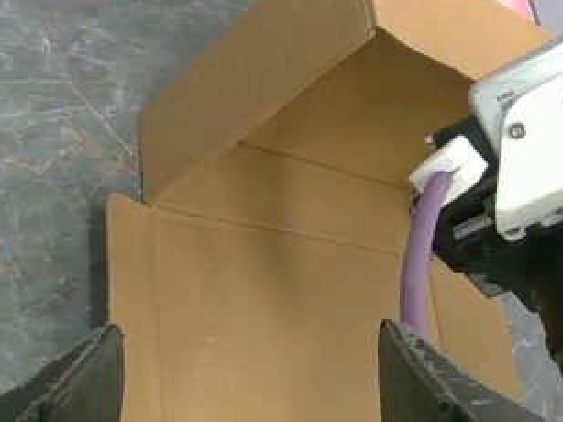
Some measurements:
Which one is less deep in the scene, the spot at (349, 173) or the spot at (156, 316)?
the spot at (156, 316)
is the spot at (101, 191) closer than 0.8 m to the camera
yes
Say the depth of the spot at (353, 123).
0.469 m
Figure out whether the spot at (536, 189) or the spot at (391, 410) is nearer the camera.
the spot at (391, 410)
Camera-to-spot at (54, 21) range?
0.416 m
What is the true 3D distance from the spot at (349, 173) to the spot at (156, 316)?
0.211 m
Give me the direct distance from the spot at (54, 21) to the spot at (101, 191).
0.106 m
